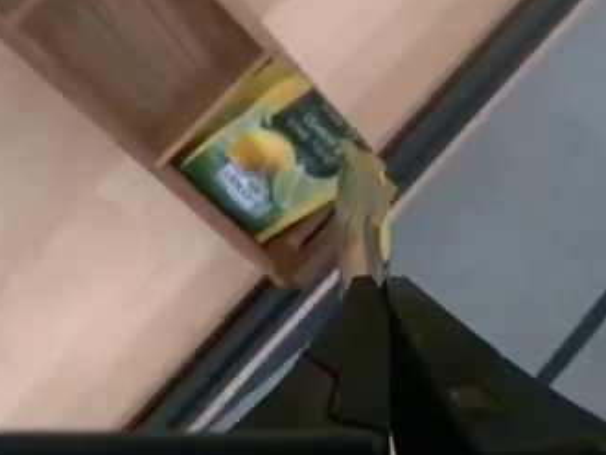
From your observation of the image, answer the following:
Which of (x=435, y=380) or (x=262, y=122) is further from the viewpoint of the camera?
(x=262, y=122)

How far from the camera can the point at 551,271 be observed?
5.066ft

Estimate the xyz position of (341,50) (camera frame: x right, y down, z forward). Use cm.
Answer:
(2.1, -9.5, 31.8)

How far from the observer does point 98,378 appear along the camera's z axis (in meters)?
0.32

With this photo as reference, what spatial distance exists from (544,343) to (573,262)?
0.23 meters

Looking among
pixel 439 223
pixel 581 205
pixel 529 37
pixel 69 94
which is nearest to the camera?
pixel 69 94

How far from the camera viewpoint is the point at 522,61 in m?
0.34

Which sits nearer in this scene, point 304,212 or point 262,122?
point 262,122

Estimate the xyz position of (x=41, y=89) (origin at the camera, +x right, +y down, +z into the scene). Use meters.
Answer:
(-0.120, -0.064, 0.273)

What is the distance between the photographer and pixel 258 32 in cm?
25.5

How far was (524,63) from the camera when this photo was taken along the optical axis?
0.34 meters

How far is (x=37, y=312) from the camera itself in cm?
29.8

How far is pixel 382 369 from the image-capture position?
73 mm

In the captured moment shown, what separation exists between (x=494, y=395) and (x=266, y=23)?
268 mm

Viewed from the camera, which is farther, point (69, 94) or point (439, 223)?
point (439, 223)

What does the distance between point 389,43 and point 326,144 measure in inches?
3.92

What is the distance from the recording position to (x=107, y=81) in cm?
27.5

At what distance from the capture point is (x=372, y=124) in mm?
336

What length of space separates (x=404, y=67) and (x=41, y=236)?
0.21 metres

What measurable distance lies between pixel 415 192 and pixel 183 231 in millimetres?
134

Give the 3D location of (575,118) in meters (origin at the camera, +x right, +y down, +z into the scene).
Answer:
(0.670, -0.268, 1.445)

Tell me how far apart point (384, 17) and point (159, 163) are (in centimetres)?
15.3

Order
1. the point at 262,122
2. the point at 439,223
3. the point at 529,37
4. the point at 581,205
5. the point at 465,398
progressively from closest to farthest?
the point at 465,398
the point at 262,122
the point at 529,37
the point at 439,223
the point at 581,205
